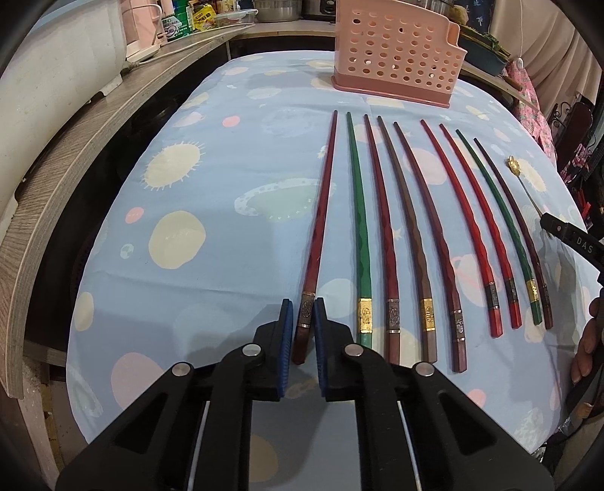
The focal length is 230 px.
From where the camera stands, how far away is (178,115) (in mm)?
239

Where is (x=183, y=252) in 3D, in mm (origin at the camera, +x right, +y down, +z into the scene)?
(-81, 5, 144)

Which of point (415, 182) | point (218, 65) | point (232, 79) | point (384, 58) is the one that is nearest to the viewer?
point (415, 182)

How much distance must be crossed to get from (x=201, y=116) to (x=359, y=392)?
29.8 centimetres

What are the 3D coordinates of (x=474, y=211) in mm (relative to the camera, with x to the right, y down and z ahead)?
(150, -29, 160)

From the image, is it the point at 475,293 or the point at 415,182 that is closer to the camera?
the point at 475,293

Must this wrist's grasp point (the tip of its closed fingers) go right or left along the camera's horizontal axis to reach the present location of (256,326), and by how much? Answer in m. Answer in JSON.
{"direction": "left", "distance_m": 0.025}

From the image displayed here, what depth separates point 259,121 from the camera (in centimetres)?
21.5

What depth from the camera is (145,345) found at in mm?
112

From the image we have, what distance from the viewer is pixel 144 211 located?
0.162 metres

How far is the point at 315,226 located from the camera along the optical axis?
0.152m

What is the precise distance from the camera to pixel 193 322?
0.399ft

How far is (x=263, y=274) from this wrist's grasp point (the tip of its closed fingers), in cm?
2.9

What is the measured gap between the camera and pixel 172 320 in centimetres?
12.1

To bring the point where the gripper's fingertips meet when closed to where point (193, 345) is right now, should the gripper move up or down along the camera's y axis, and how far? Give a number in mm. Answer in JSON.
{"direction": "down", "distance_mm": 23}

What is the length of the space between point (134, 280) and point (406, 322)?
0.183 meters

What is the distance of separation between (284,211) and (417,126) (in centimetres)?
19.0

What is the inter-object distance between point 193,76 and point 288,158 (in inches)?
12.57

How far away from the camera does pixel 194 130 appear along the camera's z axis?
0.214 m

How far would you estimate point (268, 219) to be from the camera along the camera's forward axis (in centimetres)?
15.6

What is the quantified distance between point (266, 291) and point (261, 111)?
0.200 meters

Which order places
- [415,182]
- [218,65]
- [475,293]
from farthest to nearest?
1. [218,65]
2. [415,182]
3. [475,293]

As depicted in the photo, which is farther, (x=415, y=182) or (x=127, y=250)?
(x=415, y=182)

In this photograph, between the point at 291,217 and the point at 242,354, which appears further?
the point at 291,217

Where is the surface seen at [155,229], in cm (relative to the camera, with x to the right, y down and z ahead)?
(-11.3, -1.2, 15.3)

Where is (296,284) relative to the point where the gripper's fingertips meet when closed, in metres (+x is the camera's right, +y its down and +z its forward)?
(-0.003, -0.012, 0.003)
